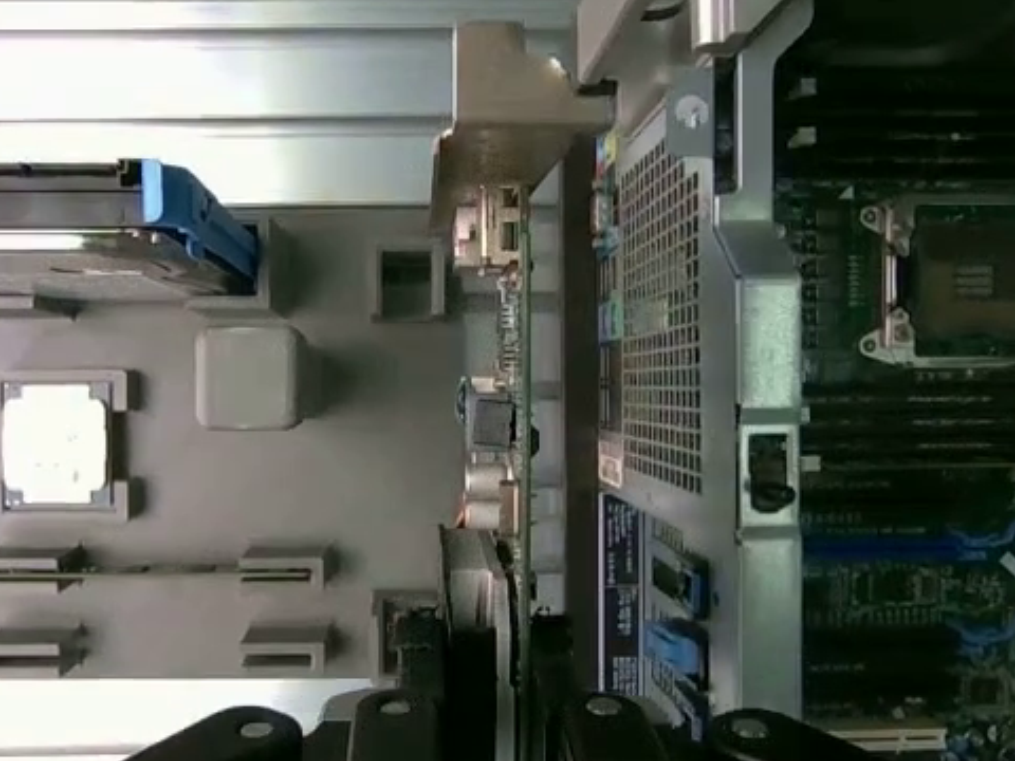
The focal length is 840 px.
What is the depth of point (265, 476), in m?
0.367
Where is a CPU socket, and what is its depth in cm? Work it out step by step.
Location: (975, 286)
Edges: (970, 197), (970, 366)
Size in the image = 366 − 197 = 169 px
Actual size ≈ 7.4 cm
Depth = focal length × actual size ÷ size in the image = 840 × 7.4 ÷ 169 = 36.8 cm
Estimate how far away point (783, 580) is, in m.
0.209
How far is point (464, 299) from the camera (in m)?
0.370
